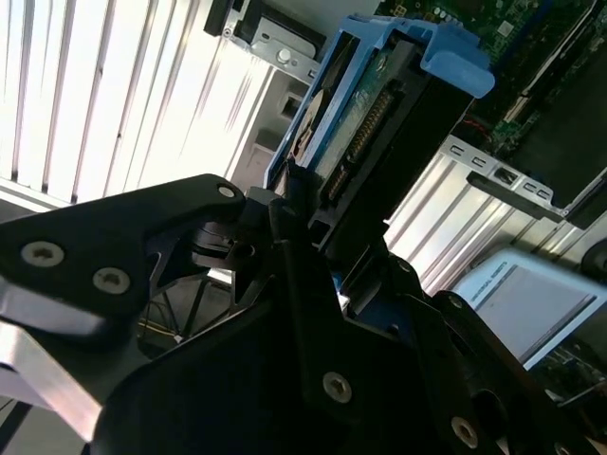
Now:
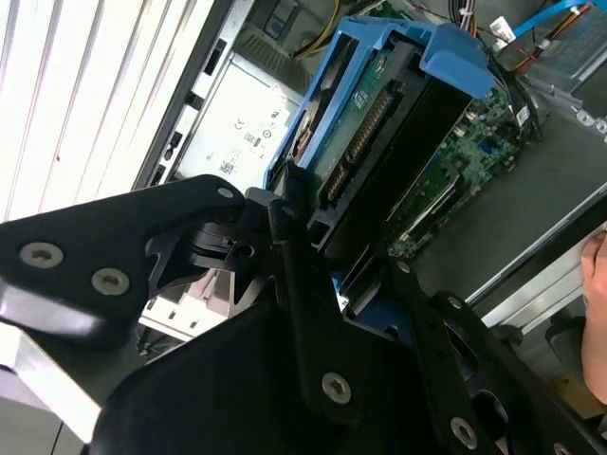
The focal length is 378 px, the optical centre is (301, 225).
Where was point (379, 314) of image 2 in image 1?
on the gripper
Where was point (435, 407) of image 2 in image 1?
on the gripper
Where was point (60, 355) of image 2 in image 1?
on the gripper
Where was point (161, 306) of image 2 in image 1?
hidden
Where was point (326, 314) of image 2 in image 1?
on the gripper
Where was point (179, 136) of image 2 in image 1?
out of view
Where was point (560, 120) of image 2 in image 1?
out of view
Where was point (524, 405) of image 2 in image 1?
on the gripper
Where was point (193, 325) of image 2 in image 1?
hidden
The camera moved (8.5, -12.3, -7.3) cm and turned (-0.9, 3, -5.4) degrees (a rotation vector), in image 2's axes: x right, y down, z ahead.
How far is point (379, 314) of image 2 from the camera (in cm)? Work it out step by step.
Match in image 1: it moves with the camera, so can't triangulate
Depth ≈ 11.3 cm
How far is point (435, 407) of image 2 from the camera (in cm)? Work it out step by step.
Match in image 1: it moves with the camera, so can't triangulate
Depth ≈ 7.0 cm
